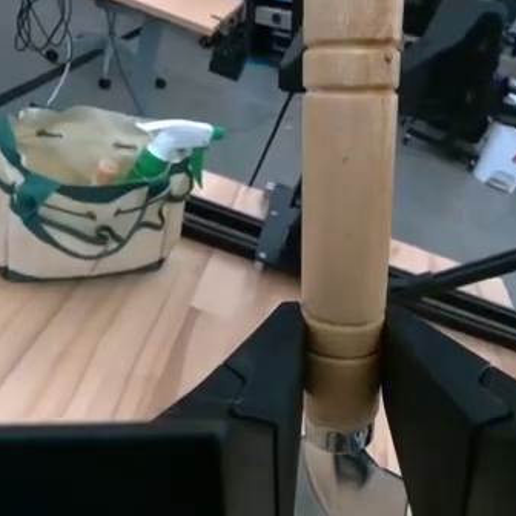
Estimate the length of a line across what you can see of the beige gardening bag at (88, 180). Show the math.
Physical span ≈ 17.9 cm
Edges: (86, 107), (91, 275)
Span in pixels = √((91 - 86)² + (275 - 107)²) = 168 px
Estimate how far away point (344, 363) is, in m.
0.097
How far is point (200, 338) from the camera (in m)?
0.516
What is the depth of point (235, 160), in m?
2.741
